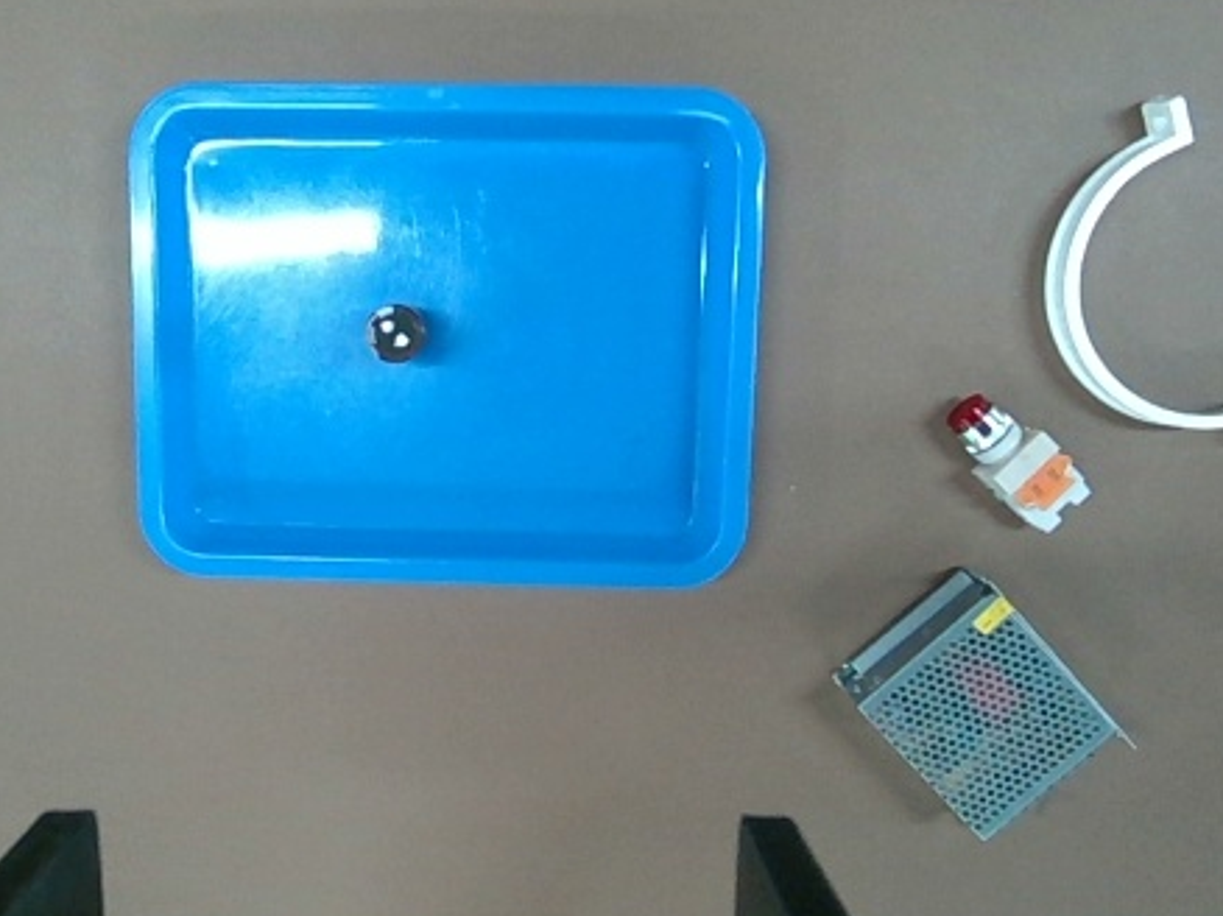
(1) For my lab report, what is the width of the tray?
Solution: Something like 33.7 centimetres.
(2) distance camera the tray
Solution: I'd estimate 62.2 centimetres.
